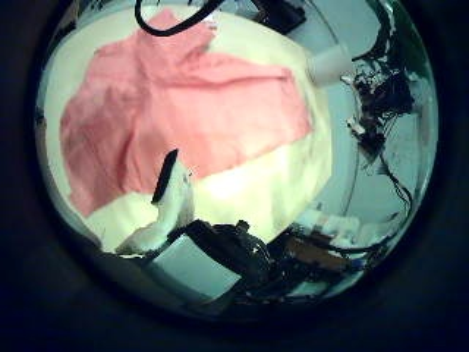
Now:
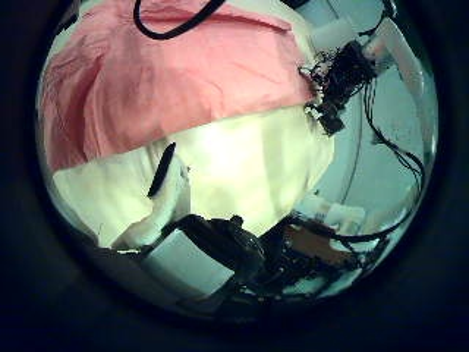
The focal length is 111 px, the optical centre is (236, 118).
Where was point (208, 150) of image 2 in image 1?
[229, 180]
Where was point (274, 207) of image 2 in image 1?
[277, 220]
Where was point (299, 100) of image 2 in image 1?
[299, 132]
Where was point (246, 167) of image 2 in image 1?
[256, 190]
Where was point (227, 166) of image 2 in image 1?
[242, 190]
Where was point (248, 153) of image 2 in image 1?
[257, 179]
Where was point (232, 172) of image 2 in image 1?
[245, 194]
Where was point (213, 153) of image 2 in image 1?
[232, 182]
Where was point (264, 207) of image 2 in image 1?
[269, 220]
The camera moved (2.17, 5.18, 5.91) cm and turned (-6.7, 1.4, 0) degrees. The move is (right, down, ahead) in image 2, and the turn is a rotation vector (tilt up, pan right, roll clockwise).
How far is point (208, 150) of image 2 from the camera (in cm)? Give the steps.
Match in image 1: (229, 180)
Lens distortion: small
Without the rotation = (229, 180) rotated by (6.7, -1.4, 0) degrees = (227, 164)
Parallax in x = 227 - 208 = 19 px
Pixels from centre = 227 - 236 = -9 px
Depth = (focal length * move right - pixels from centre * move ahead) / parallax = (111 * 2.17 - (-9) * 5.91) / 19 = (240.87 - (-53.19)) / 19 = 294.06 / 19 = 15.5 cm
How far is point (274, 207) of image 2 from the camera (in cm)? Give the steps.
Match in image 1: (277, 220)
Lens distortion: too large to triangulate
Depth ≈ 24.4 cm
